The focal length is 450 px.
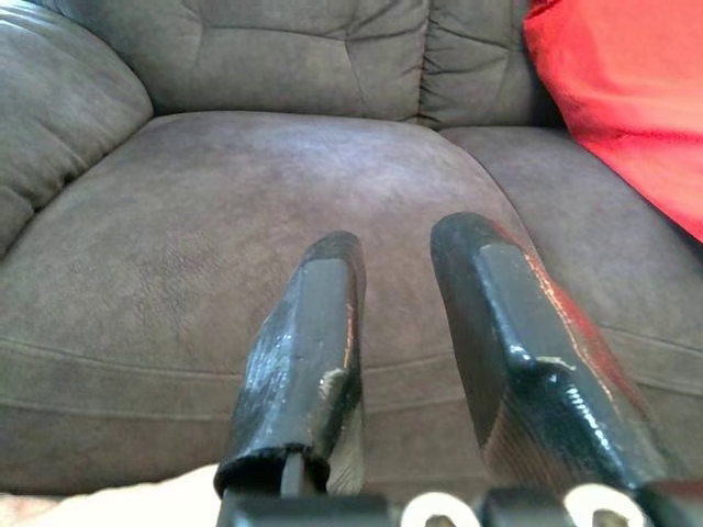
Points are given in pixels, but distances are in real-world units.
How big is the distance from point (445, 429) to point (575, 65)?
561 millimetres

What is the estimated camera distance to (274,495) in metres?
0.061

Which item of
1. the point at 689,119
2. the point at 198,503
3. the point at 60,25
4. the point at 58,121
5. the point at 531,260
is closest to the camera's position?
the point at 531,260

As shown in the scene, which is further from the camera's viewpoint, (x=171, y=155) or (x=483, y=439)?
(x=171, y=155)

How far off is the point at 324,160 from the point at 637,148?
0.381 m

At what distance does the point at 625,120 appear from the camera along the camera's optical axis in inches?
21.62

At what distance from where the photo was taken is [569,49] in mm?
653

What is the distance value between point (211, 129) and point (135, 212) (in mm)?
223

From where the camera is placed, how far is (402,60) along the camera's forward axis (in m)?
0.732

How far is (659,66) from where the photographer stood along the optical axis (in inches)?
23.94

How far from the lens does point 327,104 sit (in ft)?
2.327

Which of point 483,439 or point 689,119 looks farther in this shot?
point 689,119

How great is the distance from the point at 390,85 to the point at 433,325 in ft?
1.673

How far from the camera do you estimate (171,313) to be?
0.324m

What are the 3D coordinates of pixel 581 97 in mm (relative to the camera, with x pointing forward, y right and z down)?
(609, 323, -221)

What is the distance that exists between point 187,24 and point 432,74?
1.304 ft

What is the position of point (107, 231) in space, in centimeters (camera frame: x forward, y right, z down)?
(36.0, -20.0, -2.0)

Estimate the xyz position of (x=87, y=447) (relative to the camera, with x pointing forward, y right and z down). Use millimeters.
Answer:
(326, -196, 143)

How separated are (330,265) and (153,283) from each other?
29.9 cm

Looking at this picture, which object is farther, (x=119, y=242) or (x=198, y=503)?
(x=119, y=242)

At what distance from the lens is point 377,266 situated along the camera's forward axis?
0.365m

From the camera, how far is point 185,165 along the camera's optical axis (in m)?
0.450

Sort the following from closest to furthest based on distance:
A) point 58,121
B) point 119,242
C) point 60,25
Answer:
point 119,242 < point 58,121 < point 60,25
